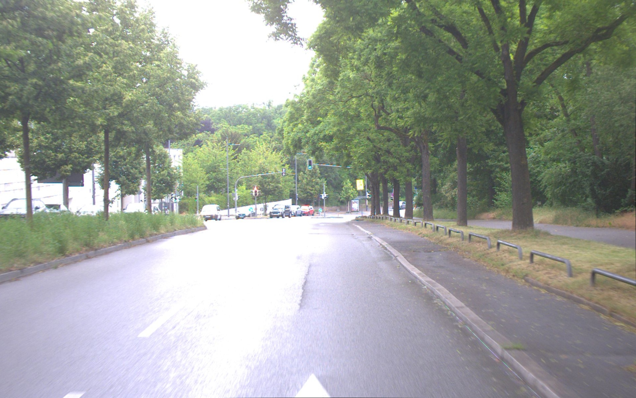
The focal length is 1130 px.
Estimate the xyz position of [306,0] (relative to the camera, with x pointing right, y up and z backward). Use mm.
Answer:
(-183, 3987, -23437)

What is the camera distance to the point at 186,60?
33.5m

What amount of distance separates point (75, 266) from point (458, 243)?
10.3m

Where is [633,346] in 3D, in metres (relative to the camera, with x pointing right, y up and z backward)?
(2.77, -1.31, -9.92)

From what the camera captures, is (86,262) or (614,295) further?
(86,262)

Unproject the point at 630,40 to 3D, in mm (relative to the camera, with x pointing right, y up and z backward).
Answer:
(8046, 3910, -29063)

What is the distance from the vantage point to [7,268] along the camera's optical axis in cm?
1798

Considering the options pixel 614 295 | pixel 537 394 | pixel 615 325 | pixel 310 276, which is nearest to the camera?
pixel 537 394

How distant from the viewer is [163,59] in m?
41.2

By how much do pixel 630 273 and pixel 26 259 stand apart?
10.5 m

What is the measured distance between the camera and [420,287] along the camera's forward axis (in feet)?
53.4

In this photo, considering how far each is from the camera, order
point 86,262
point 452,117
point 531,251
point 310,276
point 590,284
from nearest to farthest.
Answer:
point 590,284 < point 310,276 < point 531,251 < point 86,262 < point 452,117

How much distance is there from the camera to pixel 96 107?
31326 mm

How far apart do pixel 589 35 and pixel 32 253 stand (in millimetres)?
12863

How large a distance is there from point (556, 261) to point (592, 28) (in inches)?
368

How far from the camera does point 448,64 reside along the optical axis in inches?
1011

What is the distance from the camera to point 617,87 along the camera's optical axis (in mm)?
32328

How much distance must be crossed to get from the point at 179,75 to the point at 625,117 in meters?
12.9

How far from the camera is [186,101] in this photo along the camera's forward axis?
33822 mm

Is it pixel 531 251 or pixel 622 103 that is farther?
pixel 622 103

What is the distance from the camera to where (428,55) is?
2459 cm

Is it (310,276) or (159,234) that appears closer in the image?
(310,276)

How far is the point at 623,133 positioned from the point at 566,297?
2104 centimetres
